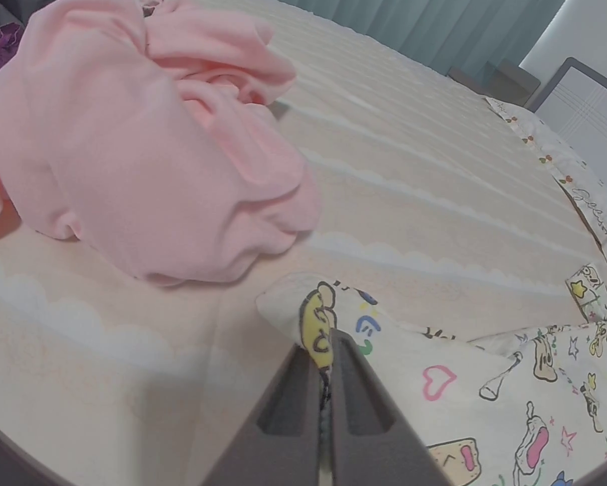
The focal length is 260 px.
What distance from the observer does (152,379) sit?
89 mm

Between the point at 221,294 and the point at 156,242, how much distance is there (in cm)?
4.4

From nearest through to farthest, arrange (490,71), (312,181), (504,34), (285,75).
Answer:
(312,181)
(285,75)
(504,34)
(490,71)

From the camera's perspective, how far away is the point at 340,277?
0.463ft

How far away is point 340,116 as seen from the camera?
252mm

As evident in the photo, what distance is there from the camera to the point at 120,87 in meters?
0.070

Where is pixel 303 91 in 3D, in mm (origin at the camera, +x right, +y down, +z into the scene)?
(-2, -168, 259)

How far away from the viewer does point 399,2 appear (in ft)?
2.730

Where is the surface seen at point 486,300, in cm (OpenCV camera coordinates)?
(13.4, 4.7, 16.7)

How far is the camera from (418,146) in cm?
27.8

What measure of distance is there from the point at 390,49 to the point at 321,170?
2.862ft

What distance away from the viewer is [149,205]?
7.8 centimetres

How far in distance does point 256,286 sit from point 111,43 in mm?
119

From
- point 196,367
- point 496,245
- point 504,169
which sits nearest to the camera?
point 196,367

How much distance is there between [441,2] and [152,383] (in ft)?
5.093

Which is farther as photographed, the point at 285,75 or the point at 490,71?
the point at 490,71

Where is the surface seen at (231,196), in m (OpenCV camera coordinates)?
(-0.025, -0.015, 0.086)

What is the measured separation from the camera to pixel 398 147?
25.6cm

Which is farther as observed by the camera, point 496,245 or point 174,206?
point 496,245

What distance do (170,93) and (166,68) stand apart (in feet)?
0.183

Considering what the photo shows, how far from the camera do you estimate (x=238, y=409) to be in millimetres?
91

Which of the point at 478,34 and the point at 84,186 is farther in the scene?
the point at 478,34

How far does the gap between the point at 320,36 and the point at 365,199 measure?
1.724 feet
